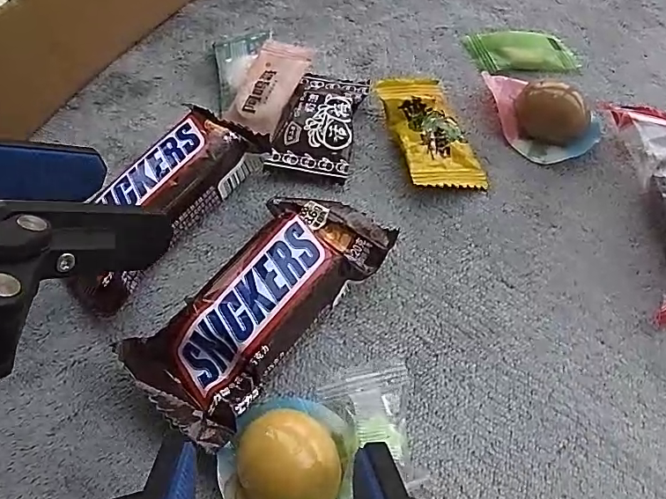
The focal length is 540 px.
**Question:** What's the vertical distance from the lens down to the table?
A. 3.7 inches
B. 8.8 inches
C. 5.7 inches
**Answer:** C

